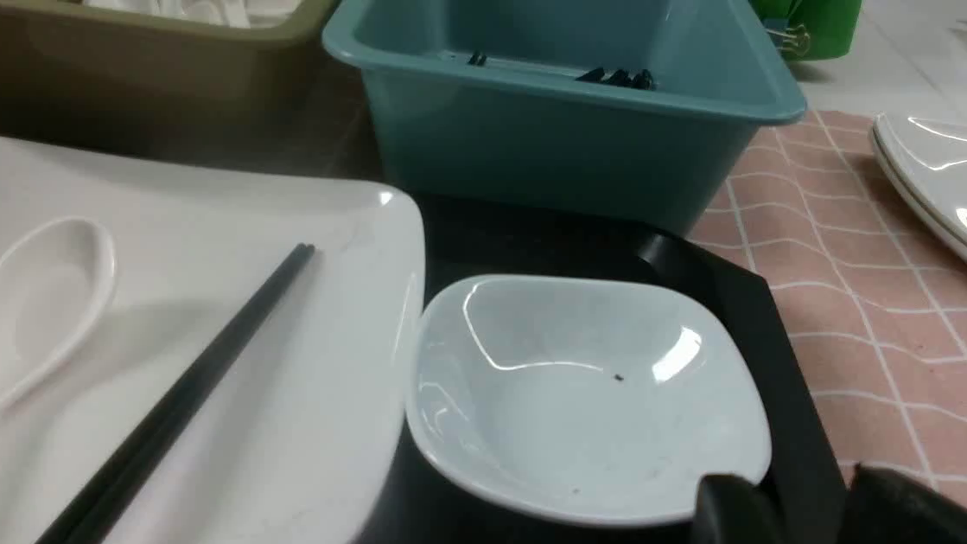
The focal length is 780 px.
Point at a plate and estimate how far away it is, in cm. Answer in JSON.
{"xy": [308, 416], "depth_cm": 29.4}
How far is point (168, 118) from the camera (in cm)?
39.4
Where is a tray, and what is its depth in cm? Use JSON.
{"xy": [780, 346], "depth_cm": 31.8}
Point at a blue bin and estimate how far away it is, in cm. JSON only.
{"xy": [552, 138], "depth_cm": 36.4}
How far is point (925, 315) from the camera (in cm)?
38.3
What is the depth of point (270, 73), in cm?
38.4
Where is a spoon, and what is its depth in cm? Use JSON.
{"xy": [42, 276], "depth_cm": 34.7}
